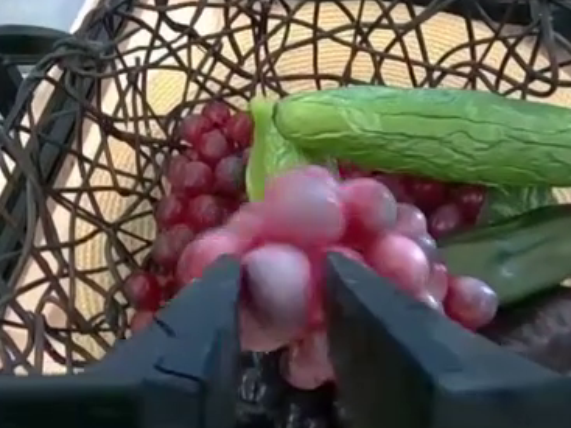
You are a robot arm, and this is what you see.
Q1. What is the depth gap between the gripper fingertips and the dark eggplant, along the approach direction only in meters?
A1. 0.078 m

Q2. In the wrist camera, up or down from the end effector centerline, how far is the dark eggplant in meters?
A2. 0.068 m down

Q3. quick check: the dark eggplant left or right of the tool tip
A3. Right

